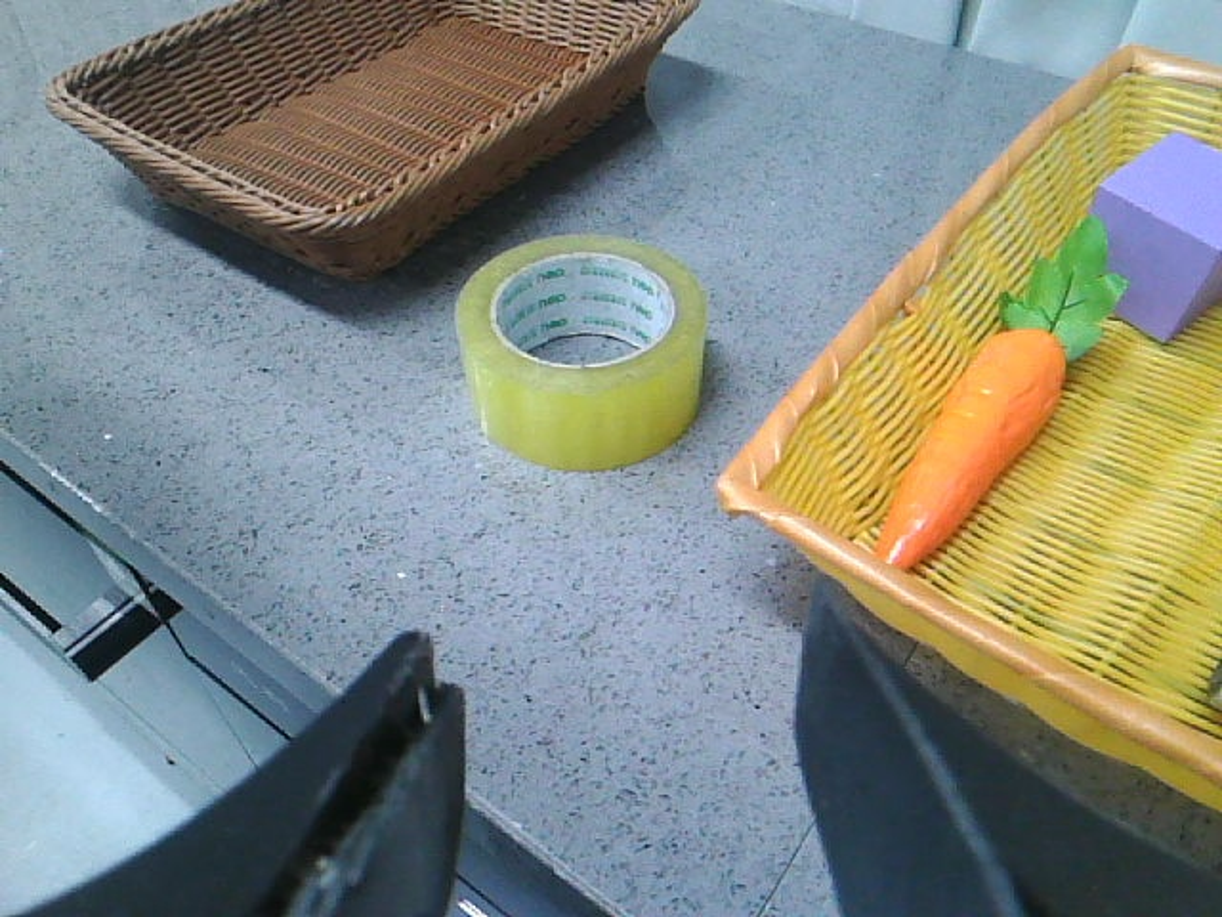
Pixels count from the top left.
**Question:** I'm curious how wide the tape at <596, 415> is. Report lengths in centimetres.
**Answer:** Looks like 10.1 cm.

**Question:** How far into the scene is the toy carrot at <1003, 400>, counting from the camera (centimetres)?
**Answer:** Close to 37.9 cm.

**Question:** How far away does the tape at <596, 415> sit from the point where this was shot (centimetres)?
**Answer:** Roughly 38.8 cm from the viewpoint.

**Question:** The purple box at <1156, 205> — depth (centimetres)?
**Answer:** I'd estimate 41.5 cm.

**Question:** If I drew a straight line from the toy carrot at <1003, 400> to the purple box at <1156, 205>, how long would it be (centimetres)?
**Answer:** My estimate is 12.4 cm.

